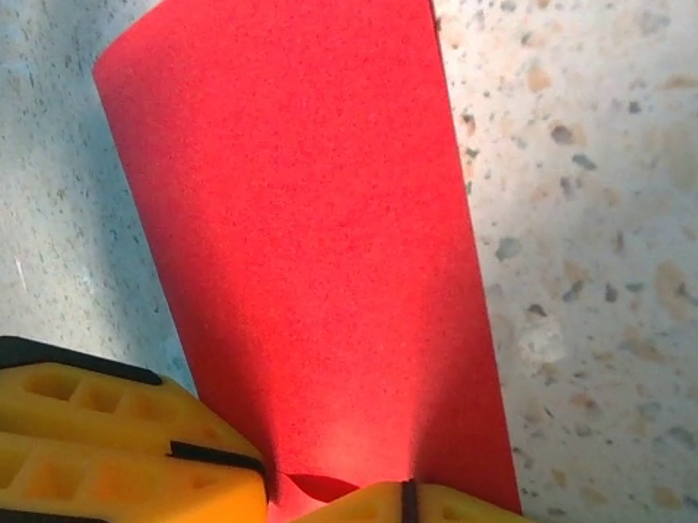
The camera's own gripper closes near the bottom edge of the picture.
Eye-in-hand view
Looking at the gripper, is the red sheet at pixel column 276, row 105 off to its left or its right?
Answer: Left.
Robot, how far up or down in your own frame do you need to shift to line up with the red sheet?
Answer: 0.060 metres up.
